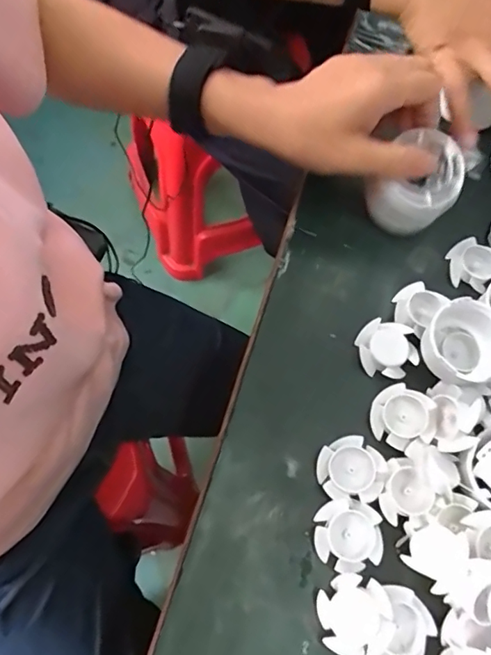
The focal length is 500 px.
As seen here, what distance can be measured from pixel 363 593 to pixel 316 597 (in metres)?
0.027

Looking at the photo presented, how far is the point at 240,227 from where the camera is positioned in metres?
0.998

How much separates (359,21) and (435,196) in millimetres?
187

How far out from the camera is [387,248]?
1.292 ft

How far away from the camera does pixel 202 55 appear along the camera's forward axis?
1.151 ft

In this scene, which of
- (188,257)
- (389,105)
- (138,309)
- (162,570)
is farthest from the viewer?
(188,257)

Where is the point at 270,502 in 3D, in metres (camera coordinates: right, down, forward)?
(0.015, 0.109, 0.314)

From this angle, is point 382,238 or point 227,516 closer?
point 227,516

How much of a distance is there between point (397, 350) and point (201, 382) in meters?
0.295

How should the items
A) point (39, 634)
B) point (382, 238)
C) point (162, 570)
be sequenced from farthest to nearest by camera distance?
point (162, 570) → point (39, 634) → point (382, 238)

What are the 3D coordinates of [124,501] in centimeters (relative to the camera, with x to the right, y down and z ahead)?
(-14.3, 20.5, 59.4)

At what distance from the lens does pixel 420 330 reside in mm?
350

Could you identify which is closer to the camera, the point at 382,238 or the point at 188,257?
the point at 382,238

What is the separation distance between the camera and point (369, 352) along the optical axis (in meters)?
0.342

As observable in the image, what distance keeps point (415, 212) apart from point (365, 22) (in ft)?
0.612

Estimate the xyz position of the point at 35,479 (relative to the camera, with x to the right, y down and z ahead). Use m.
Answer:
(-0.162, 0.117, 0.390)

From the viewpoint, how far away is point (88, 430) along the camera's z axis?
45.0 cm

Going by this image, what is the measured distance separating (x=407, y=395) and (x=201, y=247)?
2.559ft

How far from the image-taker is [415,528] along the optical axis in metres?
0.301

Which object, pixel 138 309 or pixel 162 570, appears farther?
pixel 162 570

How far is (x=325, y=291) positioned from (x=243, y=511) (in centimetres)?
18.7

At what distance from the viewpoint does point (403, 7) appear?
38.0 cm

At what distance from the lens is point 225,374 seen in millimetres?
603
